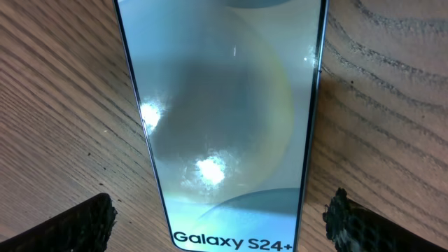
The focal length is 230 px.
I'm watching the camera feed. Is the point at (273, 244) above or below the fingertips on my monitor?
below
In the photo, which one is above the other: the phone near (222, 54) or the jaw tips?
the phone near (222, 54)
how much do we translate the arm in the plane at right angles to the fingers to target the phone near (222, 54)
0 cm right, then 6 cm up
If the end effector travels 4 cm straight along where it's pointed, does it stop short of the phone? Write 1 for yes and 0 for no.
0
